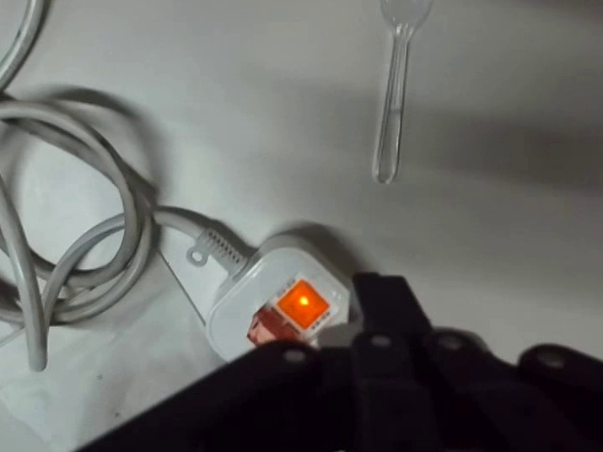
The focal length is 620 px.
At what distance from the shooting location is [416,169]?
1.163ft

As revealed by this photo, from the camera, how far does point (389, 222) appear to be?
359 mm

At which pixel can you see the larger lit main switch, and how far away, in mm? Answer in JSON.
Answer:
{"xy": [304, 304], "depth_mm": 330}

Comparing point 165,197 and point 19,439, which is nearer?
point 165,197

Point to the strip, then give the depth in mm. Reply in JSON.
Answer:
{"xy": [242, 312], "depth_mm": 324}

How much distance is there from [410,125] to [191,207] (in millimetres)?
133

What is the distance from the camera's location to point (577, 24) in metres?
0.347

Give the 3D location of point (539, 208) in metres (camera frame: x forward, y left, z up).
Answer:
(0.362, -0.135, 0.010)

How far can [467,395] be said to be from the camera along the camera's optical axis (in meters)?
0.106

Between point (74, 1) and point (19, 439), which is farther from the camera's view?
point (19, 439)

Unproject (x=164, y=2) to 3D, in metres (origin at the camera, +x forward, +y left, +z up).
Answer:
(0.337, 0.074, 0.122)

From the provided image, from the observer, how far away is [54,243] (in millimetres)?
358

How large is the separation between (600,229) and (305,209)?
169 mm

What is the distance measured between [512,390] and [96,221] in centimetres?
29.8

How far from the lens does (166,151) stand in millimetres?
350

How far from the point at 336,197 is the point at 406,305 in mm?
210

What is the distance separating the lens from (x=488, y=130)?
35.4 cm

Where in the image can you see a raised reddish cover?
(271,327)

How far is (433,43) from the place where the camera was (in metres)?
0.346
